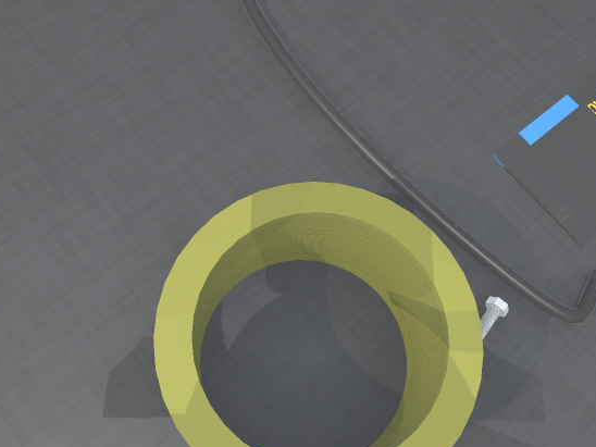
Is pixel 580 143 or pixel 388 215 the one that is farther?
pixel 580 143

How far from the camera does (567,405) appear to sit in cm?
22.9

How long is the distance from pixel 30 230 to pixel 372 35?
0.547 ft

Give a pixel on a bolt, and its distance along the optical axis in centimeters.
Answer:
(492, 313), 23.2 centimeters

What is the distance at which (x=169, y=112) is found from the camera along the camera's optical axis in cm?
25.7

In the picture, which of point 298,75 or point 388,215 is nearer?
point 388,215

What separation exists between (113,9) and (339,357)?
177 mm

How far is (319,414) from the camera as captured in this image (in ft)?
0.717

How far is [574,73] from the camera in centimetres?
28.6

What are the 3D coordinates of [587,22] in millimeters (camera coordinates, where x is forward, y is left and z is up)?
(299, -141, 98)

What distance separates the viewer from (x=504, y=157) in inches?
10.42

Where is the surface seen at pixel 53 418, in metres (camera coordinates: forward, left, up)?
(0.210, 0.082, -0.066)

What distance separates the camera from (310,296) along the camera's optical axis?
0.234 m

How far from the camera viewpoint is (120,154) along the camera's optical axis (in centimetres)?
24.8

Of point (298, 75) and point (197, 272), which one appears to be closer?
point (197, 272)

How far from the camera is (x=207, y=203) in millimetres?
244

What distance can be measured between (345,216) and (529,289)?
0.090 meters
